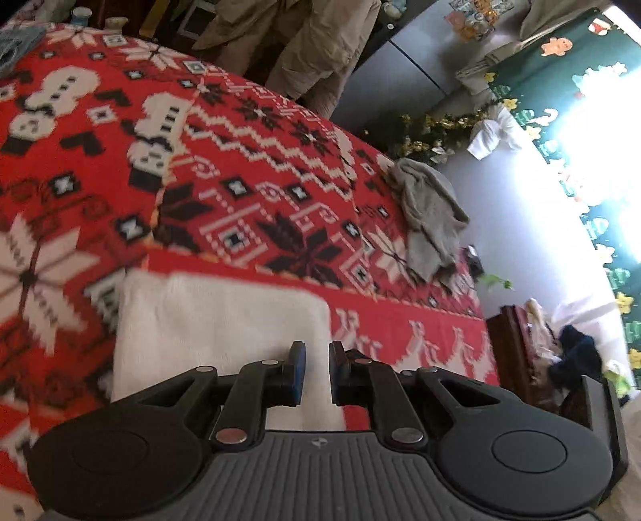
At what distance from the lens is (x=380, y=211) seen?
40.6 cm

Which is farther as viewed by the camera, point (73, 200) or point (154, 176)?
point (154, 176)

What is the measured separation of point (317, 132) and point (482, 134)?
1144 mm

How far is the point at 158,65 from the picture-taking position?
0.252 metres

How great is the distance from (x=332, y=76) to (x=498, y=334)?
0.998 m

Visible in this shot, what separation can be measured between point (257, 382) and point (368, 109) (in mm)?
1679

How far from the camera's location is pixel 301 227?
0.289m

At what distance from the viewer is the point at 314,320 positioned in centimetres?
18.8

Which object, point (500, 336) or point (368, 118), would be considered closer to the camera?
point (500, 336)

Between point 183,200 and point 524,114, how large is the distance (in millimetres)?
1324

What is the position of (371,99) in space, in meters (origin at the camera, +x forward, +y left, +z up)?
(1.377, -0.277, 0.967)

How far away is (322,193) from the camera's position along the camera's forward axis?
0.337 meters

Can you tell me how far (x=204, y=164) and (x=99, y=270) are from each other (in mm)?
140

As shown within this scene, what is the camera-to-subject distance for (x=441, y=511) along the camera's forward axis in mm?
38

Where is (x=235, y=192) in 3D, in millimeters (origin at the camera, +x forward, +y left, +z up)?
(254, 76, 79)

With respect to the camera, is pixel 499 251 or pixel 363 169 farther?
pixel 499 251

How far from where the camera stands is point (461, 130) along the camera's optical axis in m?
1.230

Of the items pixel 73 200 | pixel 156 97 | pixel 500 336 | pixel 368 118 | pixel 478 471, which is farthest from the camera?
pixel 368 118

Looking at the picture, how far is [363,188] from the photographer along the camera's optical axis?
1.333 ft

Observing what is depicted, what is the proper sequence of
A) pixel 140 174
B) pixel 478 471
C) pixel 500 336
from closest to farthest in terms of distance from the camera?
pixel 478 471 < pixel 140 174 < pixel 500 336

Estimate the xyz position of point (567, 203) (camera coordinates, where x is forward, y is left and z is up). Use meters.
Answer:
(0.786, -0.906, 0.278)

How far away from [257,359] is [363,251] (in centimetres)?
21.9

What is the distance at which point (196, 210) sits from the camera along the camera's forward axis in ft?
0.720
